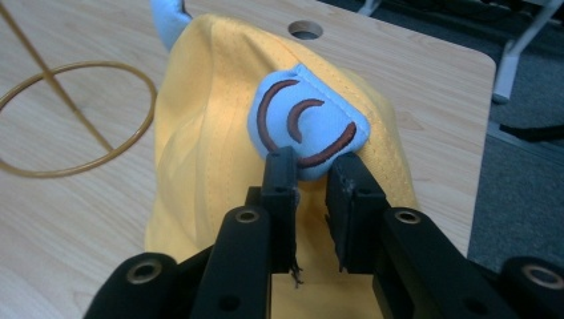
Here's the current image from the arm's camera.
Q: Is distance camera to pixel (374, 265) smaller than 5 cm? Return JSON.
A: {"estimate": false}
Q: Is distance camera to pixel (208, 273) smaller than 13 cm? Return JSON.
A: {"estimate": true}
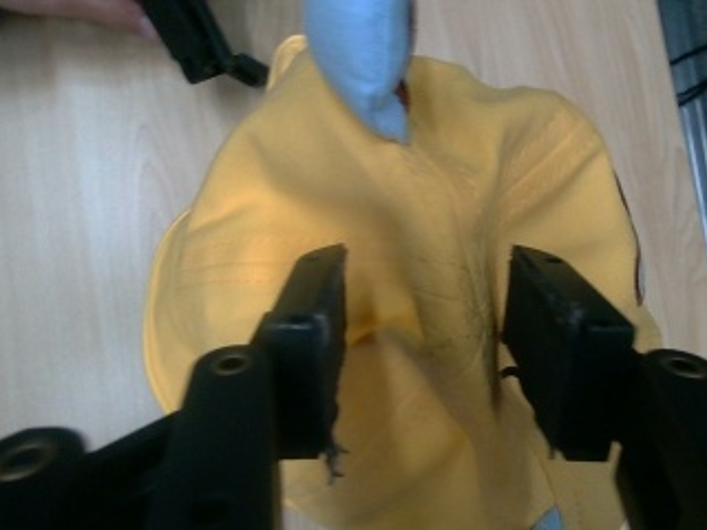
Q: Is distance camera to pixel (100, 80) smaller than 16 cm? Return JSON.
A: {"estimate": false}
Q: Is distance camera to pixel (493, 27) smaller than 95 cm? Return JSON.
A: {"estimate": true}
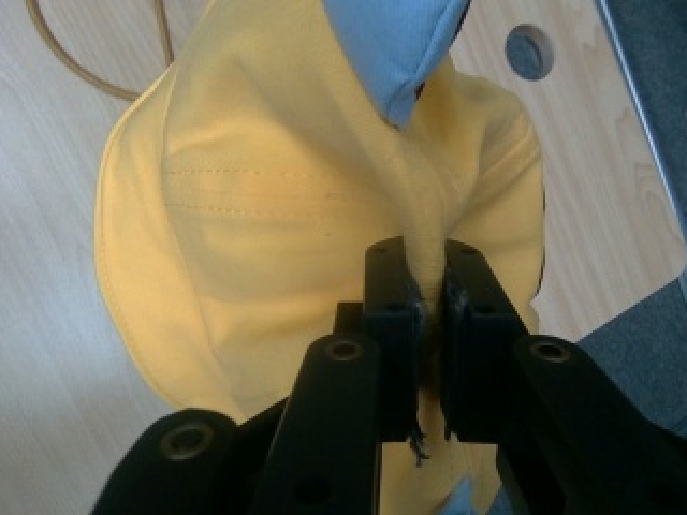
Q: Is distance camera to pixel (602, 61) smaller than 70 cm? Return JSON.
A: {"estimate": true}
Q: Is distance camera to pixel (250, 329) smaller than 35 cm? Return JSON.
A: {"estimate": true}
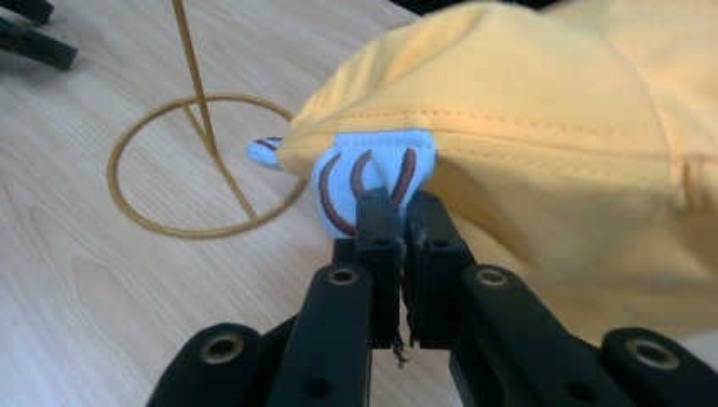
Q: Is distance camera to pixel (595, 163) smaller than 23 cm? Return JSON.
A: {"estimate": true}
Q: Is distance camera to pixel (656, 350) smaller than 4 cm? Return JSON.
A: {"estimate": false}
